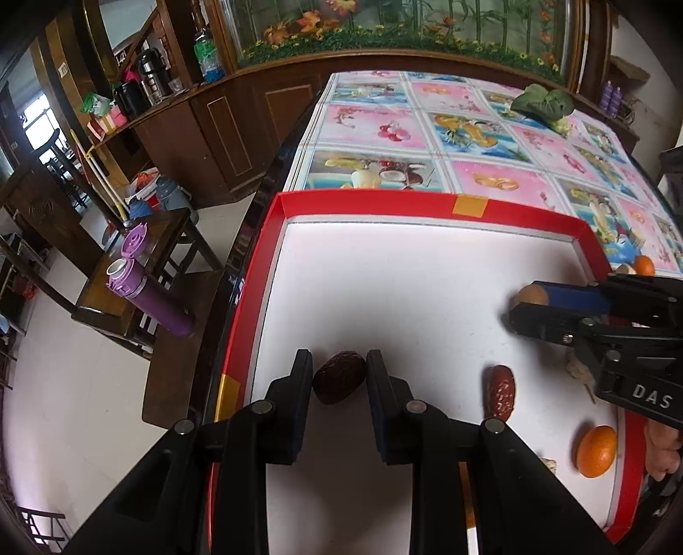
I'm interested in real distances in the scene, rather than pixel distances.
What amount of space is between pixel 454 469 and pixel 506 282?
0.140 m

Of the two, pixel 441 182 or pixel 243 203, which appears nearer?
pixel 441 182

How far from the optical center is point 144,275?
0.346 meters

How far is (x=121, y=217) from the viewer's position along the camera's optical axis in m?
1.317

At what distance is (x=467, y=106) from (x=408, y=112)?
135 mm

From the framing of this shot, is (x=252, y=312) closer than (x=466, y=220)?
Yes

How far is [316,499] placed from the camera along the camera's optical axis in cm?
9.6

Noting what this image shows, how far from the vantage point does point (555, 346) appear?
12.3 cm

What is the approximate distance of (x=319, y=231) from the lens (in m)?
0.181

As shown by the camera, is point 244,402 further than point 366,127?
No

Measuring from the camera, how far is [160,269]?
0.605m

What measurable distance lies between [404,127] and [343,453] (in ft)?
1.127

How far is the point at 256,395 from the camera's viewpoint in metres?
0.126

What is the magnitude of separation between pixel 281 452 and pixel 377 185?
21.3 cm

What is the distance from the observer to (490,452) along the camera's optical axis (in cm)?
5.4

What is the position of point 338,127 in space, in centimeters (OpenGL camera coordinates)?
(0.0, 19.7, -27.9)

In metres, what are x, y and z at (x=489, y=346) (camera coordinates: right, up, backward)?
(0.086, -0.033, -0.130)

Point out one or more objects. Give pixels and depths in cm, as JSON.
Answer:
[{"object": "dark date", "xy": [339, 377], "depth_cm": 11.3}, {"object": "red-rimmed tray", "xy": [431, 207], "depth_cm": 16.7}]
